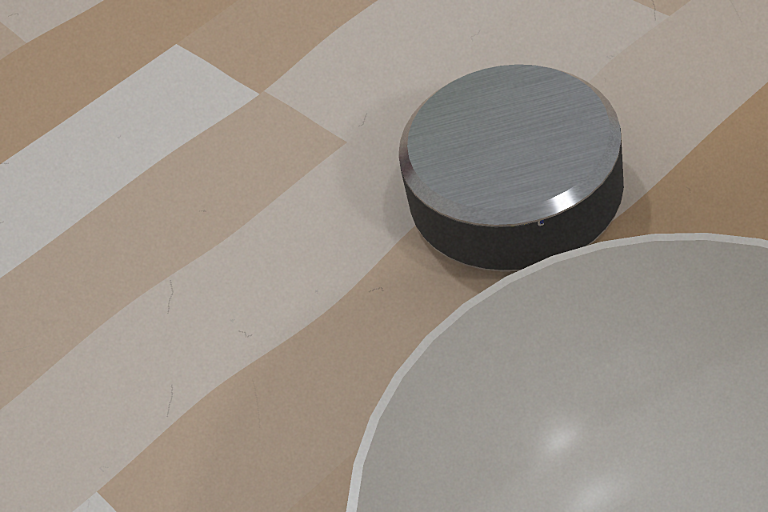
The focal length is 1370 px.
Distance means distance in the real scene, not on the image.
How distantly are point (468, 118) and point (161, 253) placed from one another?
0.138m

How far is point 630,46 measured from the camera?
1.934 ft

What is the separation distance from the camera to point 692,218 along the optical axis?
52.2 centimetres

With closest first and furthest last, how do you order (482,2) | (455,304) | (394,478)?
(394,478), (455,304), (482,2)

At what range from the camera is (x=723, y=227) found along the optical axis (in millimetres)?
517

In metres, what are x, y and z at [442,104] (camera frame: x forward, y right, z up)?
(0.535, 0.023, 0.059)

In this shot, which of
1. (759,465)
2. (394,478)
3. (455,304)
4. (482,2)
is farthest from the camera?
(482,2)

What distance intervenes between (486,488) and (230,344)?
130mm

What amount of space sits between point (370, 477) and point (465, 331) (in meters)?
0.059

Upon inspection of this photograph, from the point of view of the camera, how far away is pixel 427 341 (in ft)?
1.383

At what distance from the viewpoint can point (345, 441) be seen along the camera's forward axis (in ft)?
1.587

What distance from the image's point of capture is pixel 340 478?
47.4 centimetres

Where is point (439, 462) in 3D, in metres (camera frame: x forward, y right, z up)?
(0.430, 0.018, -0.065)

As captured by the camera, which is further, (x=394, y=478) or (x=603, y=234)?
(x=603, y=234)

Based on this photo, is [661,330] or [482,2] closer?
[661,330]

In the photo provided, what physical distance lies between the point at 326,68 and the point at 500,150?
13.0 cm

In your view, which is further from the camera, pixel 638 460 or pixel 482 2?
pixel 482 2

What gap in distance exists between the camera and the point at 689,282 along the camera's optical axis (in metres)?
0.440

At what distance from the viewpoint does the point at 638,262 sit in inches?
17.21

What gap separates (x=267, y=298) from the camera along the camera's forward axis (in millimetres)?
533

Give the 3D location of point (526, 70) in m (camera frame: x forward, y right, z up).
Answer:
(0.539, 0.056, 0.073)

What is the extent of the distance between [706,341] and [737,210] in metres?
0.092

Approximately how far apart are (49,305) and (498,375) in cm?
20.3
